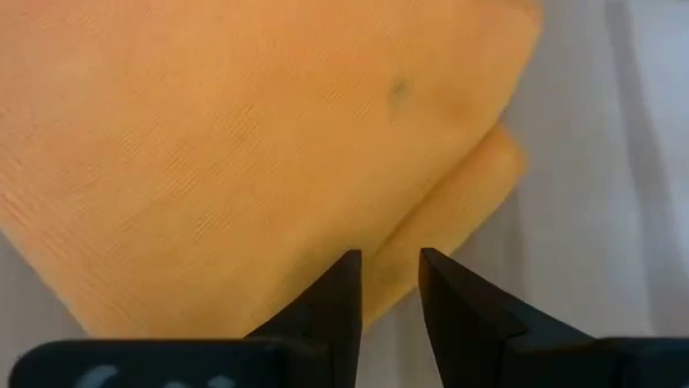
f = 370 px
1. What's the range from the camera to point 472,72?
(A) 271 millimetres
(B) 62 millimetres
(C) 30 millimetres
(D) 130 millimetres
(D)
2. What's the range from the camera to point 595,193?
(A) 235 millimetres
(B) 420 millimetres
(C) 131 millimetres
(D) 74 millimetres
(C)
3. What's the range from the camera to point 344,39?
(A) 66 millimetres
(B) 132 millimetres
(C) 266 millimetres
(B)
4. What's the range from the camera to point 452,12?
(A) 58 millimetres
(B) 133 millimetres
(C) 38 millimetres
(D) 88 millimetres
(B)
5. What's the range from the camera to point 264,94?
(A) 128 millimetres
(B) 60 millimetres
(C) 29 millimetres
(A)
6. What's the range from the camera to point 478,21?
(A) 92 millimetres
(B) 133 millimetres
(B)
